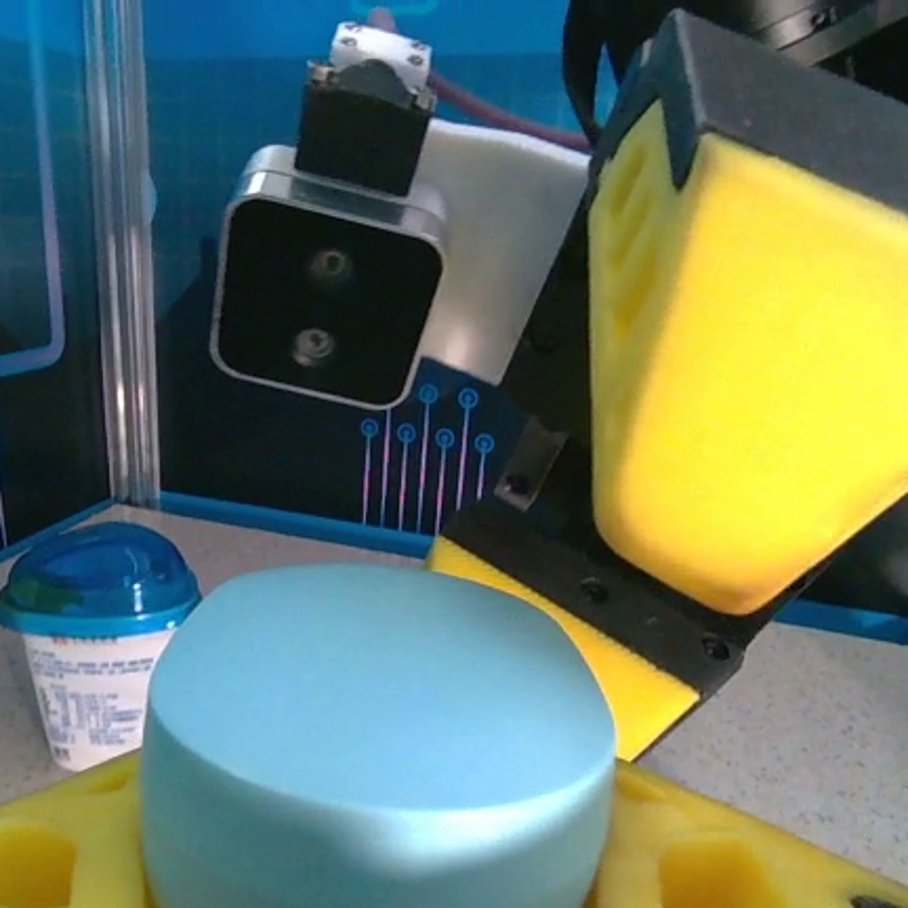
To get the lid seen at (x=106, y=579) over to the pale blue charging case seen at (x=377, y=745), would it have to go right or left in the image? right
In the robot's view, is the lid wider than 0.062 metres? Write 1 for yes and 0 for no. 1
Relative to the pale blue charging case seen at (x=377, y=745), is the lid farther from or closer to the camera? farther
